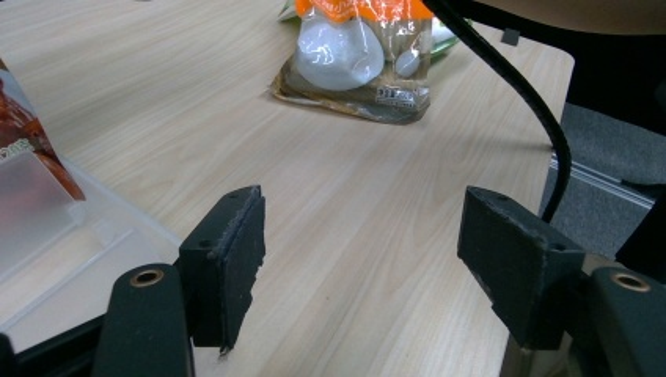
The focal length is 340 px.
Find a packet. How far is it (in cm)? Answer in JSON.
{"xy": [352, 73], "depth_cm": 29.8}
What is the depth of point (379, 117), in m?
0.307
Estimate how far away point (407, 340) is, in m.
0.186
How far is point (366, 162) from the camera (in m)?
0.273
